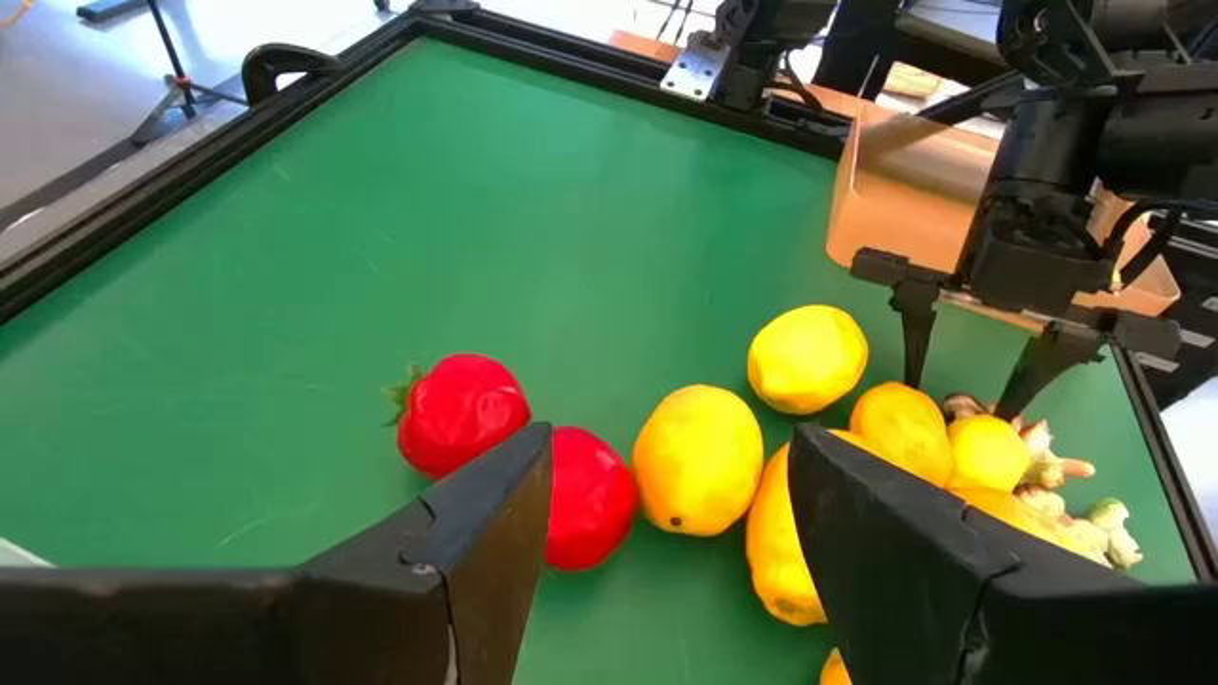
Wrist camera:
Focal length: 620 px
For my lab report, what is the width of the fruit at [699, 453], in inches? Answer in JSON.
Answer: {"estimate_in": 2.5}
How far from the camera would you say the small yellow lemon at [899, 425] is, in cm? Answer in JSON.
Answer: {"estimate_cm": 34.8}
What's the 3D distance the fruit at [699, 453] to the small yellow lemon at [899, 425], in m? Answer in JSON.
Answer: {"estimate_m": 0.132}
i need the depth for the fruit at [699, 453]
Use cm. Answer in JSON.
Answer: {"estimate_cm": 29.6}
